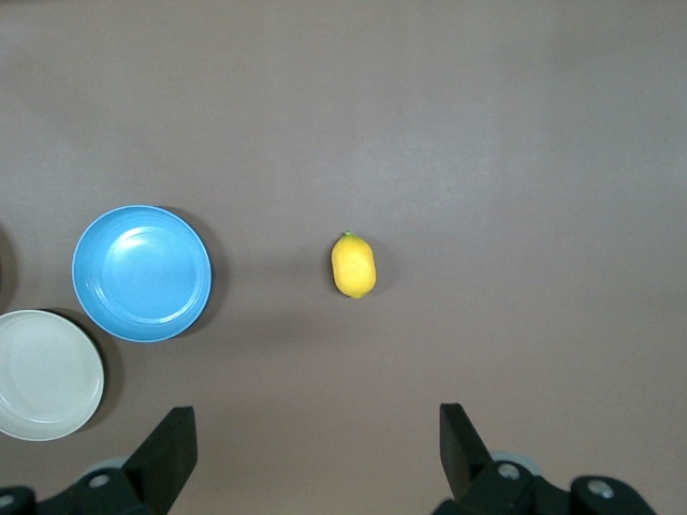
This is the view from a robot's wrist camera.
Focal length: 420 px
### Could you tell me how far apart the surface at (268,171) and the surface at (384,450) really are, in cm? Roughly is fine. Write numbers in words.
forty-six centimetres

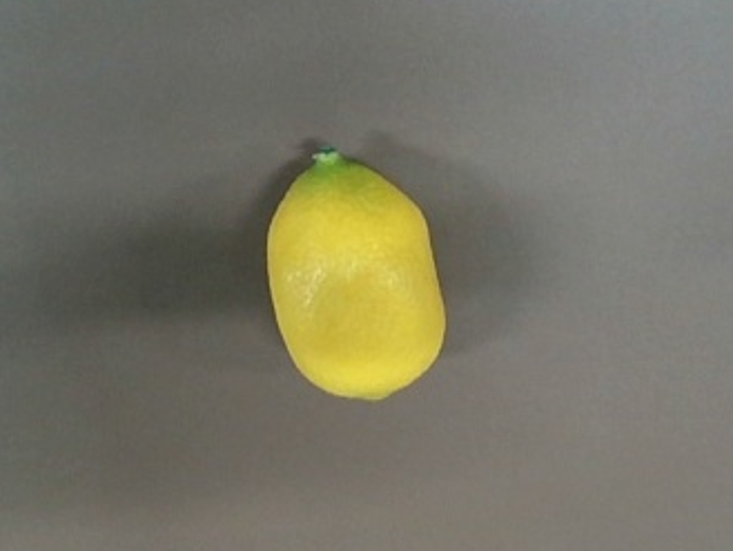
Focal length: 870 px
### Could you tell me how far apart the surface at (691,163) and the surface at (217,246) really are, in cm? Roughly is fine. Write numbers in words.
eighteen centimetres

